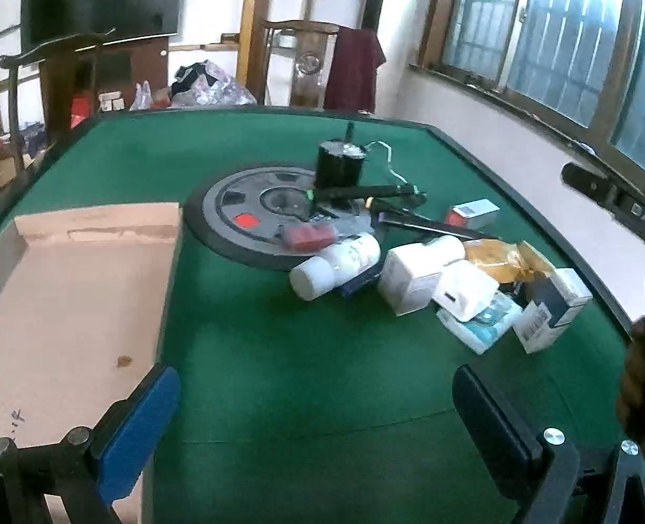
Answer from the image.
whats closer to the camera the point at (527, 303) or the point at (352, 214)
the point at (527, 303)

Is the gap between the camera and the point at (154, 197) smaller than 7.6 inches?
no

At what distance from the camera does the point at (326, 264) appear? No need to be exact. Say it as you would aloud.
ten inches

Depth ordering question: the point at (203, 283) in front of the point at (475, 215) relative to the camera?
yes

